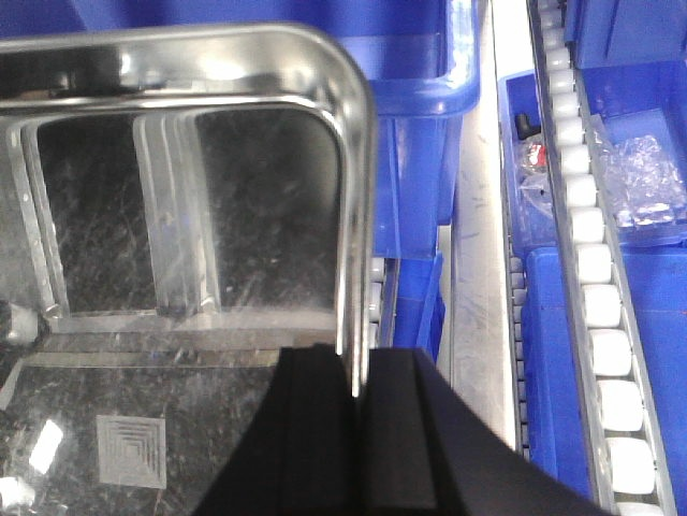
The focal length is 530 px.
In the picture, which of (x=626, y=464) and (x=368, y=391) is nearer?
(x=368, y=391)

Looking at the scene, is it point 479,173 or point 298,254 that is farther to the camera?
point 479,173

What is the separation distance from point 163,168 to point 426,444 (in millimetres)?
138

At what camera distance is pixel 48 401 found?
0.20 m

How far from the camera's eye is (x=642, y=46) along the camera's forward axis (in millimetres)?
498

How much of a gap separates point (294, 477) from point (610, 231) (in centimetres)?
38.5

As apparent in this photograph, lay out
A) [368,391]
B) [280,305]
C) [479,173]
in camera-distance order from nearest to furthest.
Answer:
1. [368,391]
2. [280,305]
3. [479,173]

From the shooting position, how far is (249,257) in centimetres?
17.1

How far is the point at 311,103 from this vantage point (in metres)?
0.17

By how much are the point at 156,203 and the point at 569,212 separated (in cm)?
33.0

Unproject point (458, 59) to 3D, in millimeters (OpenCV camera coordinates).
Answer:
(57, -90, 266)

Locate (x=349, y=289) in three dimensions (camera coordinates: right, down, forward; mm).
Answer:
(2, 13, 141)

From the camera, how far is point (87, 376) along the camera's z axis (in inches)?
7.53

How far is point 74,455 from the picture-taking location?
190 mm

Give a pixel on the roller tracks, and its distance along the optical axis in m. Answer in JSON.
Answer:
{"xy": [593, 304], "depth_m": 0.363}

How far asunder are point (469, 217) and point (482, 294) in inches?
3.10

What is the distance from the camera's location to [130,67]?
0.18 meters

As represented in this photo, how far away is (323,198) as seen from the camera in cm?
16.9
